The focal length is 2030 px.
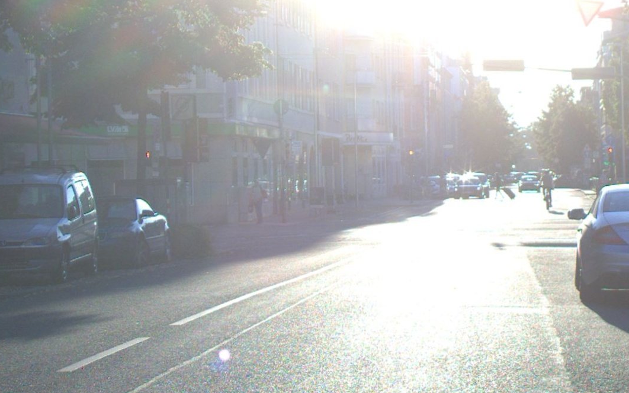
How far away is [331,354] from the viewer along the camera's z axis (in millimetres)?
18413

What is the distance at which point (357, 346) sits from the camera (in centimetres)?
1925

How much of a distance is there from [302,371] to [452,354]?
231 centimetres

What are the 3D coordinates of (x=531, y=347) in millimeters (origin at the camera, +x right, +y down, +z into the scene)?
(2082, 1435, 19508)

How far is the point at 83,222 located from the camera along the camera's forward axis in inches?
1244

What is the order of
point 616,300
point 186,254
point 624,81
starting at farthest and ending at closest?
point 624,81, point 186,254, point 616,300

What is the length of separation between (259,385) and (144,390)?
87 cm

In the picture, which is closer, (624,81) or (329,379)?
(329,379)

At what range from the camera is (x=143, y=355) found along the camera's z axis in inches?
737

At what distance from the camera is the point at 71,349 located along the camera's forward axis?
19760 mm

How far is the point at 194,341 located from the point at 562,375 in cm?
478

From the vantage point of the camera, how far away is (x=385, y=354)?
1849 cm

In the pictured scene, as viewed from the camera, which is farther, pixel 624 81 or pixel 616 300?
pixel 624 81

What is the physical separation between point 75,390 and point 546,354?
5.10m

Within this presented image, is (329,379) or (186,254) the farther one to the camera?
(186,254)

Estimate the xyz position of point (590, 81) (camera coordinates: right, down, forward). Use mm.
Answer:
(10782, -4462, 79413)

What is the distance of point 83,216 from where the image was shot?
104 ft

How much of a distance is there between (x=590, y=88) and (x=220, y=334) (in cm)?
5930

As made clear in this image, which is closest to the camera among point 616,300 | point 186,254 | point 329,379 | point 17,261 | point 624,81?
point 329,379

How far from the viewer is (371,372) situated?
55.1ft

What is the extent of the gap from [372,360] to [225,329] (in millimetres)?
4175

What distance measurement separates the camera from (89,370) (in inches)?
680

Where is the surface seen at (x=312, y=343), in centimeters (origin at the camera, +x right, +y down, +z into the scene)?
(-2, 141, 1961)
